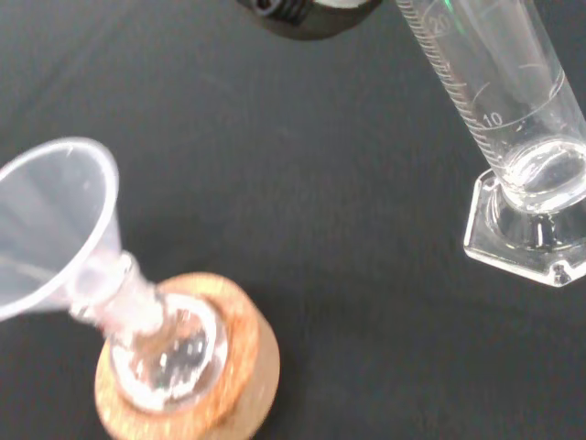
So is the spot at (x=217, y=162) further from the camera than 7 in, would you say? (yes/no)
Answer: Yes
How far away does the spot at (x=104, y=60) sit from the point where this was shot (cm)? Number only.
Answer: 48.7
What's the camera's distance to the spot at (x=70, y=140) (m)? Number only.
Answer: 0.431
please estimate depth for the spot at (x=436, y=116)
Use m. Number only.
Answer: 0.330
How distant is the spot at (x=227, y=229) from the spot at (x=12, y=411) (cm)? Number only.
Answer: 14.8
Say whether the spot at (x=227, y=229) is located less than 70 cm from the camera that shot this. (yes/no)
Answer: Yes
